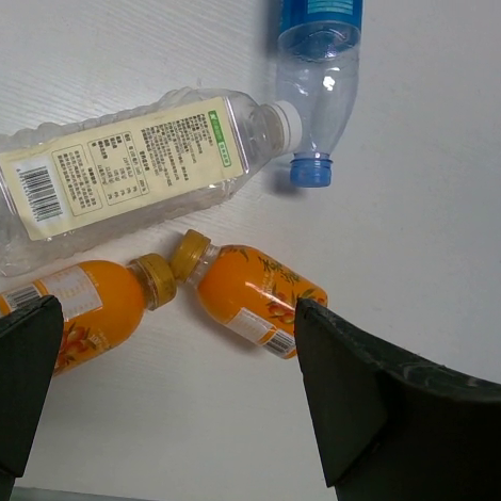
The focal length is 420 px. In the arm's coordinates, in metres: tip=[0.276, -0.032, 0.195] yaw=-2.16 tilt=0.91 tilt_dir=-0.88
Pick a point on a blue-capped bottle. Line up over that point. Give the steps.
Blue-capped bottle: at (319, 42)
Going straight down, the gripper lands at: (116, 279)
Offset right in the picture ≈ 0.151 m
Offset up in the picture ≈ 0.173 m
Picture right, in the arm's axes = (cos(yaw), sin(yaw)) = (cos(-2.16), sin(-2.16)) = (-0.556, -0.831)
Picture up, in the arm's axes = (-sin(yaw), cos(yaw)) = (0.831, -0.556)
Move = offset right * picture right + offset up * picture up = 0.151 * (-0.556, -0.831) + 0.173 * (0.831, -0.556) = (0.060, -0.222) m
Target = tip + move = (0.276, -0.032) + (0.060, -0.222) = (0.336, -0.254) m
Length of the move = sqrt(0.060^2 + (-0.222)^2) = 0.230 m
Already lined up (within 0.02 m)? 0.230 >= 0.02, so no
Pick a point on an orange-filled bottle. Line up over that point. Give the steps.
Orange-filled bottle: at (247, 290)
Going straight down, the gripper lands at: (116, 279)
Offset right in the picture ≈ 0.091 m
Offset up in the picture ≈ -0.010 m
Picture right, in the arm's axes = (cos(yaw), sin(yaw)) = (cos(-2.16), sin(-2.16)) = (-0.556, -0.831)
Picture up, in the arm's axes = (-sin(yaw), cos(yaw)) = (0.831, -0.556)
Move = offset right * picture right + offset up * picture up = 0.091 * (-0.556, -0.831) + (-0.010) * (0.831, -0.556) = (-0.059, -0.070) m
Target = tip + move = (0.276, -0.032) + (-0.059, -0.070) = (0.217, -0.102) m
Length of the move = sqrt((-0.059)^2 + (-0.070)^2) = 0.092 m
Already lined up (within 0.02 m)? 0.092 >= 0.02, so no
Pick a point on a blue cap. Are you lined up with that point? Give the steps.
Blue cap: at (311, 173)
Going straight down, the gripper lands at: (116, 279)
Offset right in the picture ≈ 0.153 m
Offset up in the picture ≈ 0.078 m
Picture right, in the arm's axes = (cos(yaw), sin(yaw)) = (cos(-2.16), sin(-2.16)) = (-0.556, -0.831)
Picture up, in the arm's axes = (-sin(yaw), cos(yaw)) = (0.831, -0.556)
Move = offset right * picture right + offset up * picture up = 0.153 * (-0.556, -0.831) + 0.078 * (0.831, -0.556) = (-0.020, -0.171) m
Target = tip + move = (0.276, -0.032) + (-0.020, -0.171) = (0.256, -0.203) m
Length of the move = sqrt((-0.020)^2 + (-0.171)^2) = 0.172 m
Lined up (within 0.02 m)? 0.172 >= 0.02, so no
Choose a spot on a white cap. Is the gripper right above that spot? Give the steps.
White cap: at (292, 130)
Going straight down, the gripper lands at: (116, 279)
Offset right in the picture ≈ 0.126 m
Offset up in the picture ≈ 0.105 m
Picture right, in the arm's axes = (cos(yaw), sin(yaw)) = (cos(-2.16), sin(-2.16)) = (-0.556, -0.831)
Picture up, in the arm's axes = (-sin(yaw), cos(yaw)) = (0.831, -0.556)
Move = offset right * picture right + offset up * picture up = 0.126 * (-0.556, -0.831) + 0.105 * (0.831, -0.556) = (0.017, -0.163) m
Target = tip + move = (0.276, -0.032) + (0.017, -0.163) = (0.293, -0.195) m
Length of the move = sqrt(0.017^2 + (-0.163)^2) = 0.164 m
Lined up (within 0.02 m)? 0.164 >= 0.02, so no
